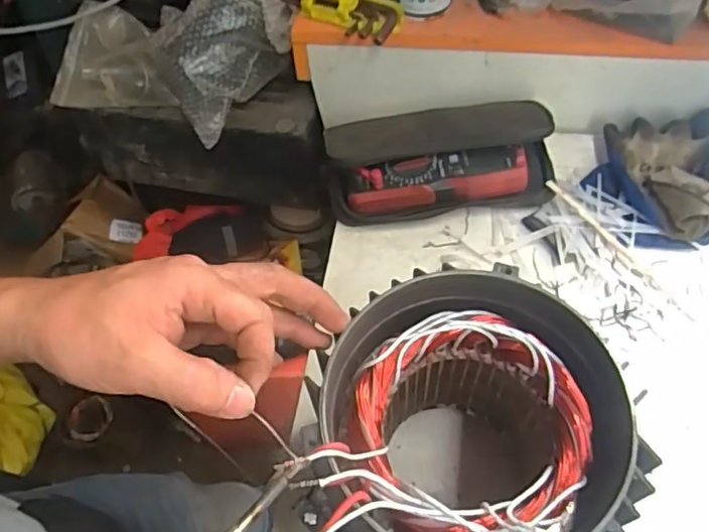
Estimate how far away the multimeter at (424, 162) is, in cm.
62.6
